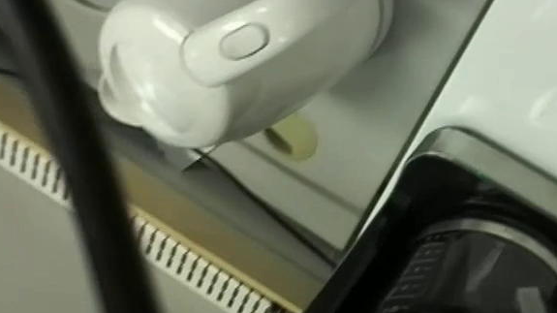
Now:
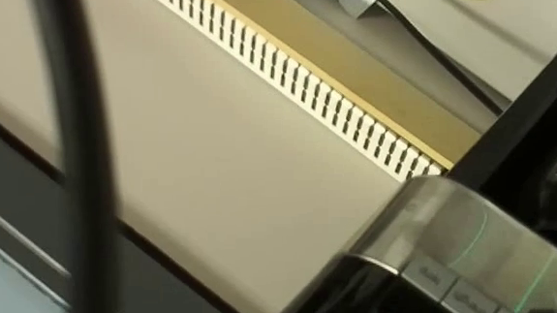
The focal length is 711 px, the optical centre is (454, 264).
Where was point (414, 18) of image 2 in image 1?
[240, 176]
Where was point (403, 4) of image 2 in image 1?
[229, 163]
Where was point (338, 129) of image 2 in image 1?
[172, 271]
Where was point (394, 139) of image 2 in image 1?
[227, 278]
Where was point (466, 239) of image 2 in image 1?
out of view
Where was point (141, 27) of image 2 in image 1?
out of view
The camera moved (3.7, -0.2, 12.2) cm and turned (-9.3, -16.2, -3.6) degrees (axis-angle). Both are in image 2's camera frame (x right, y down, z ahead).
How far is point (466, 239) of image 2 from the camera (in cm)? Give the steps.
Match in image 1: out of view, so can't triangulate
Depth ~ 24.0 cm
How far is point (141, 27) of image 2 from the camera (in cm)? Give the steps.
Match in image 1: out of view, so can't triangulate
Depth ~ 69.4 cm
